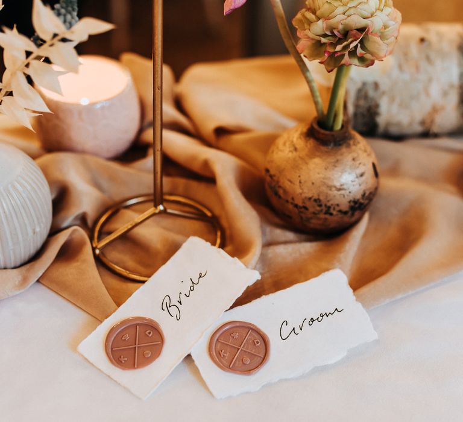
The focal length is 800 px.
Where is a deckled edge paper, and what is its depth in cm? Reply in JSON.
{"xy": [292, 333], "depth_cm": 38.9}
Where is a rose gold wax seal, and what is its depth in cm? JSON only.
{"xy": [239, 348], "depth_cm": 38.2}
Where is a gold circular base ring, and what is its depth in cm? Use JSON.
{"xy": [148, 214], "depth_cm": 44.0}
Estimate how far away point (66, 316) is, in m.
0.398
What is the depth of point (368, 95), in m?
0.491
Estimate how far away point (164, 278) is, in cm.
40.6
